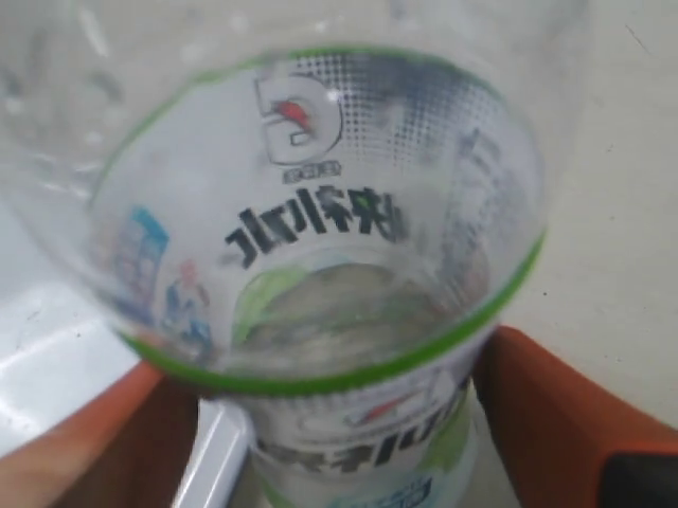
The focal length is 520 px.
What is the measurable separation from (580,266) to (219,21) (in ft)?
0.980

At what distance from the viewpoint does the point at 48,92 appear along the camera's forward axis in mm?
340

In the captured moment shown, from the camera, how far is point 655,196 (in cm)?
23.7

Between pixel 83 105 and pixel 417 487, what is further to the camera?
pixel 83 105

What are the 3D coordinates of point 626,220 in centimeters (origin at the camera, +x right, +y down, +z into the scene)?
(12.6, -0.6, 23.0)

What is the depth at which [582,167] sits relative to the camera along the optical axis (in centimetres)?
25.3

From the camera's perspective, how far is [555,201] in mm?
242

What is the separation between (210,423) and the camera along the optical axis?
19.3 cm

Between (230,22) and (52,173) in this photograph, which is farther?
(230,22)

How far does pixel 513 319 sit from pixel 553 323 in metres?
0.015

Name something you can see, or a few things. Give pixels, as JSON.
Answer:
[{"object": "bottle", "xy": [319, 212]}]

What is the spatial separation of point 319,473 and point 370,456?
0.044 feet

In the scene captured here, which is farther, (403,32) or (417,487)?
(403,32)

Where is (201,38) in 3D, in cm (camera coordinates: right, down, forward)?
(-9.5, -13.7, 36.9)

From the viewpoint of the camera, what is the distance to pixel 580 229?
0.230 metres

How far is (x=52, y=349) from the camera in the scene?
0.737 feet

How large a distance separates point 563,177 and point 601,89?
0.240 feet

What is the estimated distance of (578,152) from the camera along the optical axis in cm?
25.9
